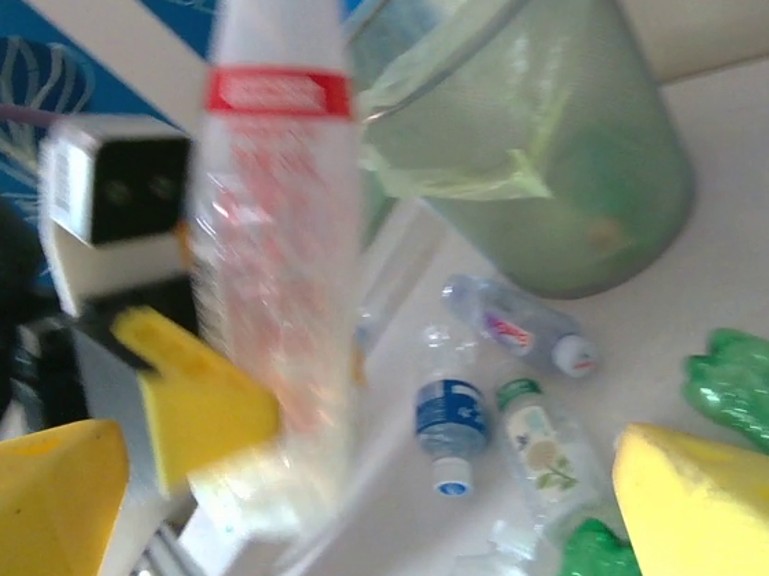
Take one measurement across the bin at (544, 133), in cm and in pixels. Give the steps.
Actual size ≈ 22.9 cm
Edge pixels: (375, 174), (645, 59)
Apparent size = √((645 − 375)² + (174 − 59)²) = 293 px
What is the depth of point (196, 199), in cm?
16.5
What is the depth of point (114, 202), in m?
0.189
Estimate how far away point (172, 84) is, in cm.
79.8
